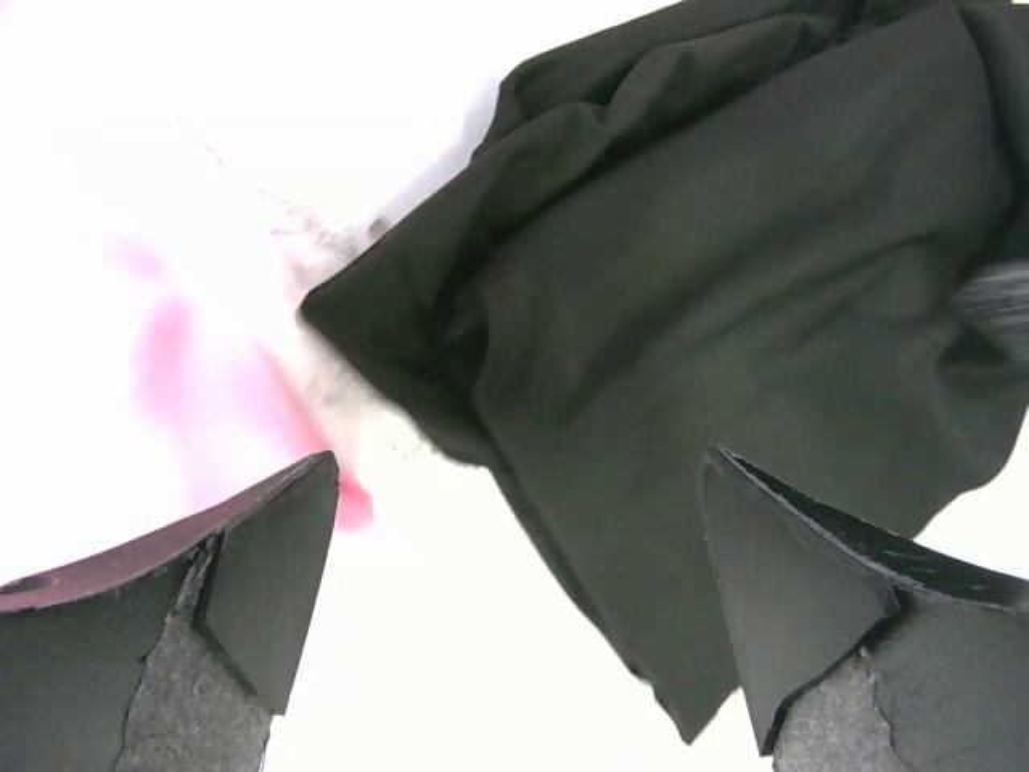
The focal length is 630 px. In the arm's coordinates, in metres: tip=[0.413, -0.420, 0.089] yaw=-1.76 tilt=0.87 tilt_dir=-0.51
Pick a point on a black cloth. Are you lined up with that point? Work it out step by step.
Black cloth: pixel (713, 229)
Spot straight below the gripper: (461, 439)
Error right in the image ≈ 0.078 m
Error up in the image ≈ 0.066 m
Image right, in the arm's axes = (cos(yaw), sin(yaw)) = (cos(-1.76), sin(-1.76)) = (-0.188, -0.982)
Image up, in the arm's axes = (-sin(yaw), cos(yaw)) = (0.982, -0.188)
Move = error right · image right + error up · image up = 0.078 · (-0.188, -0.982) + 0.066 · (0.982, -0.188) = (0.050, -0.089) m
Target = tip + move = (0.413, -0.420) + (0.050, -0.089) = (0.463, -0.509) m
Length of the move = √(0.050² + (-0.089)²) = 0.102 m
Lined up (within 0.02 m)? 0.102 ≥ 0.02, so no
